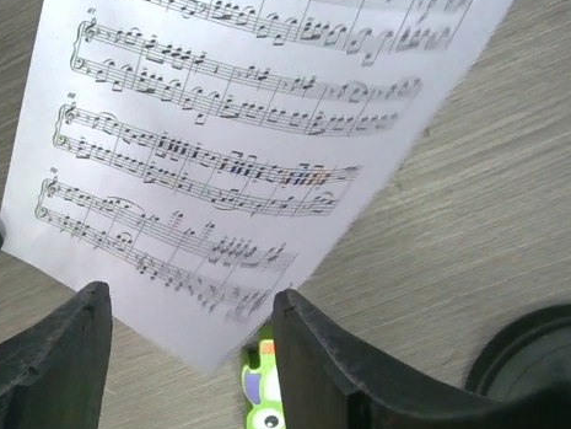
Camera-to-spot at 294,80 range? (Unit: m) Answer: 0.271
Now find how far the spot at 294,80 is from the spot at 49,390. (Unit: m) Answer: 0.214
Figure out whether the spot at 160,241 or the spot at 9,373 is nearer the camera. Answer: spot at 9,373
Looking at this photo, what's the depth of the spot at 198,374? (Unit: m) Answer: 0.308
